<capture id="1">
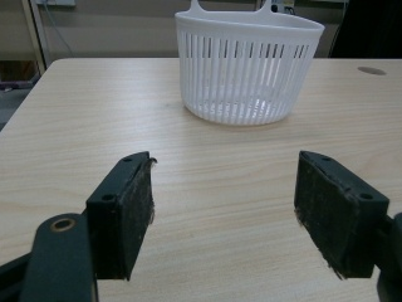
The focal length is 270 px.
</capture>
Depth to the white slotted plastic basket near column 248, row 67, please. ~243 millimeters
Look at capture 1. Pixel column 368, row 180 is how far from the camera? ~218 millimeters
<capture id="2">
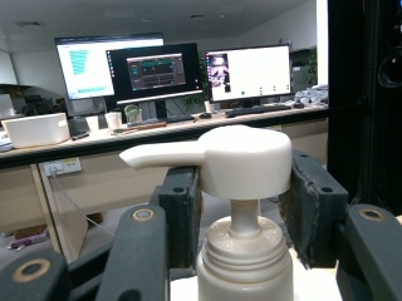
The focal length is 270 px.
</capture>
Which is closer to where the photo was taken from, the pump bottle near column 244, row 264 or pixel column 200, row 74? the pump bottle near column 244, row 264
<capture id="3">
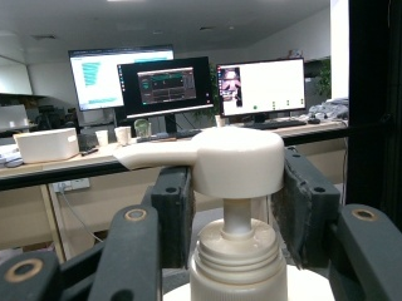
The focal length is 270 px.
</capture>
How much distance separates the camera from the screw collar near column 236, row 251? ~90 millimeters
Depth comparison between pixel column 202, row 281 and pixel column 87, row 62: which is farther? pixel column 87, row 62
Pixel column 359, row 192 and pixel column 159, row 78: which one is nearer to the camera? pixel column 359, row 192
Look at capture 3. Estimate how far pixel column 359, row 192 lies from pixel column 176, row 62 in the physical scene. ~1302 millimeters
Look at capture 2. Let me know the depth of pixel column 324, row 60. ~2494 millimeters
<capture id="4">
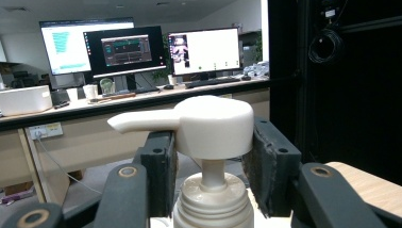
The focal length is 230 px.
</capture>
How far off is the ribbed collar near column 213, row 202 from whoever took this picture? ~90 millimeters
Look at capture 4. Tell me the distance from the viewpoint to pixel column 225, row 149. ~87 millimeters
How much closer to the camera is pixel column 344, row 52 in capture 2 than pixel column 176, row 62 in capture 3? 532 millimeters
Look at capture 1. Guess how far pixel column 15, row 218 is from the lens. ~161 millimeters
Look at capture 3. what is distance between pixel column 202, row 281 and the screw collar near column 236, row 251 ~16 millimeters
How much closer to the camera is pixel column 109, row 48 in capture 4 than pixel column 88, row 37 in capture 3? 3240 millimeters
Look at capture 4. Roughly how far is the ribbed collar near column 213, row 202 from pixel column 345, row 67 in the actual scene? ~1381 millimeters
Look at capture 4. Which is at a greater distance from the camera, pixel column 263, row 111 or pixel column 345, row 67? pixel column 263, row 111
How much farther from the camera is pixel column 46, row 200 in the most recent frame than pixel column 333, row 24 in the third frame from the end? 246 millimeters
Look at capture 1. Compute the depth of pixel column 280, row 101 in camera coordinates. ~275 millimeters
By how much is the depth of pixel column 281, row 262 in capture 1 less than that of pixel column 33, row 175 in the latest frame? 1218 millimeters
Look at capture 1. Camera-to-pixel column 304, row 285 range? ~138 millimeters
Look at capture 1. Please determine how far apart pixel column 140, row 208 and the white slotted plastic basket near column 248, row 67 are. ~195 millimeters
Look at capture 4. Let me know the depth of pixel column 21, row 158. ~1335 millimeters
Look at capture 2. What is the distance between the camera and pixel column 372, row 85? ~1203 millimeters
